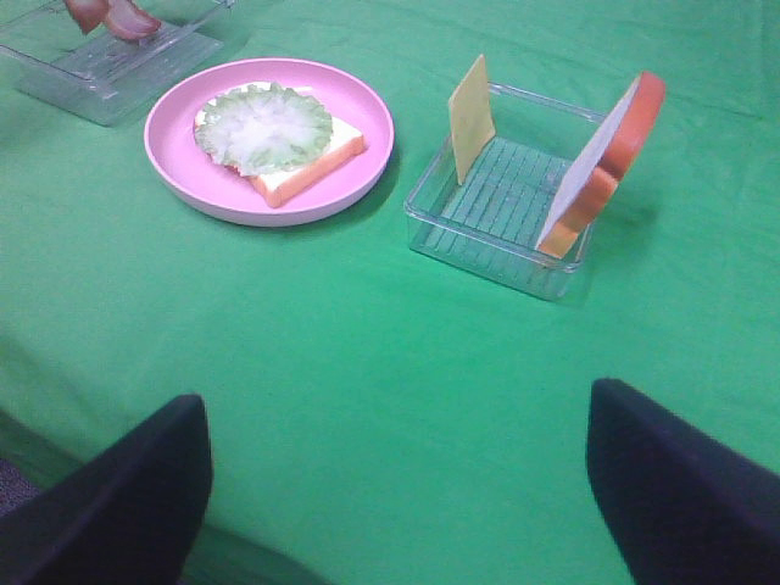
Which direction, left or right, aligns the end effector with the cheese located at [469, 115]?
Right, no doubt.
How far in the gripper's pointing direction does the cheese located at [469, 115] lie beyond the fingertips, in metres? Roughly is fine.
About 0.43 m along the axis.
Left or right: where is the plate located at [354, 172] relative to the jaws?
Left, no doubt.
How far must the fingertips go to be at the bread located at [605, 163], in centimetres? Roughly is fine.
32 cm, roughly.
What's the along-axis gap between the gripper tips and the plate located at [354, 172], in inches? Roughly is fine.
16 in more.
